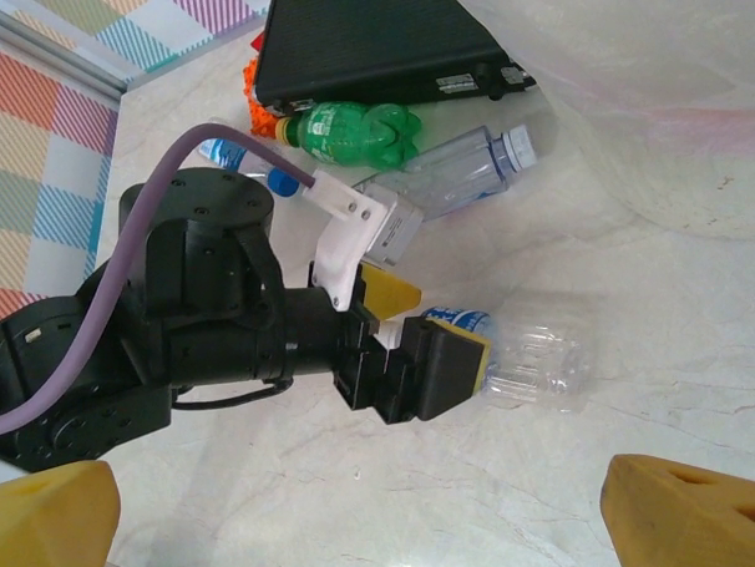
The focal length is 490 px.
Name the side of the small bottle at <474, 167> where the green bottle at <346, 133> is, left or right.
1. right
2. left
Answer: 2
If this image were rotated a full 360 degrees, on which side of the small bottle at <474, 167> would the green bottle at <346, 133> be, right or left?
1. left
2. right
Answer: 1
